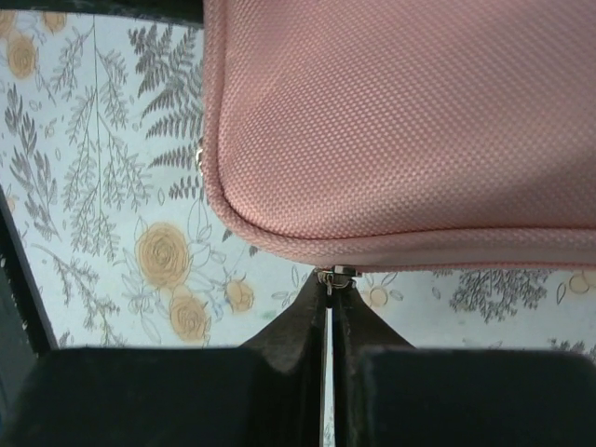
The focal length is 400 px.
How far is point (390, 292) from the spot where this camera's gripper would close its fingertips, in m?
0.062

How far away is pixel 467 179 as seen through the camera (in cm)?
9.1

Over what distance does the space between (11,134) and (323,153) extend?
0.943 feet

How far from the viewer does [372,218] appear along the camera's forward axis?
102 mm

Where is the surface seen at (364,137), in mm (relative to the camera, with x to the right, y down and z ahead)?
(17, -22, 102)

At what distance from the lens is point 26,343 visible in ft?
1.006

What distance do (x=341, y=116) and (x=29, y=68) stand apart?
278mm

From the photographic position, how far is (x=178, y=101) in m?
0.242

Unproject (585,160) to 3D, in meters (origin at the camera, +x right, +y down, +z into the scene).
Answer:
(0.062, -0.014, 0.081)

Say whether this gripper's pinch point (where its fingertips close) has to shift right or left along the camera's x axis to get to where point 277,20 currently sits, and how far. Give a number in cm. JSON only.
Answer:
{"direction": "left", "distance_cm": 1.8}

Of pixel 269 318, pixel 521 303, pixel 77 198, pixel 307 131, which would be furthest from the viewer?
pixel 77 198

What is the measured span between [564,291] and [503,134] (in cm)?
11.7

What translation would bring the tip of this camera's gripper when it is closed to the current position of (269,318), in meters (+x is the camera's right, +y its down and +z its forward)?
(-0.027, 0.033, 0.078)

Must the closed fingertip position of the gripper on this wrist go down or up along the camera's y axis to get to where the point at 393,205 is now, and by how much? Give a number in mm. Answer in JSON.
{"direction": "up", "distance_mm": 25}

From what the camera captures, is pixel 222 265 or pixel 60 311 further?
pixel 60 311

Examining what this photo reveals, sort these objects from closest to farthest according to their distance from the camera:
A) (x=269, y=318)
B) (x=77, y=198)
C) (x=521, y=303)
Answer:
(x=521, y=303)
(x=269, y=318)
(x=77, y=198)

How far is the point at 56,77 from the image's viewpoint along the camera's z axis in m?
0.280

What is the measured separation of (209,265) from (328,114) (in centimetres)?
15.6

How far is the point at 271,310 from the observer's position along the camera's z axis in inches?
8.87

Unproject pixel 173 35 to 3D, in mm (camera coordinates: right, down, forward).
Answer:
(-72, -109, 240)

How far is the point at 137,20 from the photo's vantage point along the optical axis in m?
0.250

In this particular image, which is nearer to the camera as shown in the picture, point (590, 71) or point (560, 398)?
point (560, 398)

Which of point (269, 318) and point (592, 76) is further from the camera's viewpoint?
point (269, 318)

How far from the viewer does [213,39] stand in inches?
4.91

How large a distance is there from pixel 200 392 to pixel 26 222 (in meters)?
0.324

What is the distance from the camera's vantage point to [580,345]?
165mm

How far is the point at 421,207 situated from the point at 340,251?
0.081 feet
